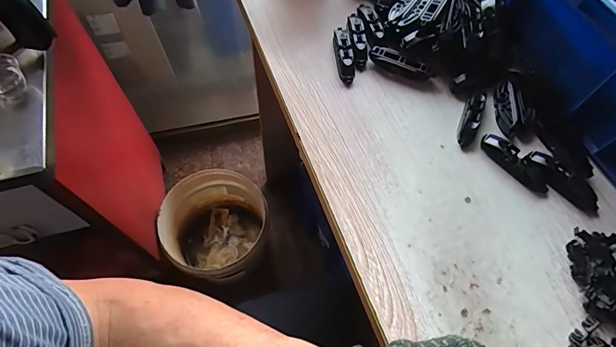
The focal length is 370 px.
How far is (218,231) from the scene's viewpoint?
1066 mm

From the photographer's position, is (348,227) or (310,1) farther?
(310,1)

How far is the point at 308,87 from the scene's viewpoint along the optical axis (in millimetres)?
448

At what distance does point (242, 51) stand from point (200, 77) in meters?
0.196

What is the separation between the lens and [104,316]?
0.299 meters

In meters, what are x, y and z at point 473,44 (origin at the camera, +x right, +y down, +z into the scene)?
(0.192, -0.150, 0.431)

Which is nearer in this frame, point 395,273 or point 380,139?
point 395,273

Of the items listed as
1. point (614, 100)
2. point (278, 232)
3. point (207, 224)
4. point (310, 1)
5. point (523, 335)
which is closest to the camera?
point (523, 335)

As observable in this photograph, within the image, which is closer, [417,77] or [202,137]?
[417,77]

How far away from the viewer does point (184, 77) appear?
4.420 ft

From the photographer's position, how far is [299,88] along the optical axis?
44.6 cm

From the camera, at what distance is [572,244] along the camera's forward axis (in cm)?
35.9

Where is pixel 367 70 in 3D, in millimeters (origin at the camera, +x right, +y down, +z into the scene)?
(74, -129, 462)

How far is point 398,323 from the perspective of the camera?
1.076ft

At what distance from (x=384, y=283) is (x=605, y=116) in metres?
0.287

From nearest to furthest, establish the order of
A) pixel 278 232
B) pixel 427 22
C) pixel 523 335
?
1. pixel 523 335
2. pixel 427 22
3. pixel 278 232

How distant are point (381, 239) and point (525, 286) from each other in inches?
5.42

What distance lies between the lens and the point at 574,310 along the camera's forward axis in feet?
1.108

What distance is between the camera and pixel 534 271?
354mm

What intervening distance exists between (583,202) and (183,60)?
1.247 meters

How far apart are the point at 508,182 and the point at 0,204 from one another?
0.613 metres

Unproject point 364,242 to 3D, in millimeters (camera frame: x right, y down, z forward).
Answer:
(55, 67, 361)

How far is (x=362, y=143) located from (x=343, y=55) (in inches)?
4.61
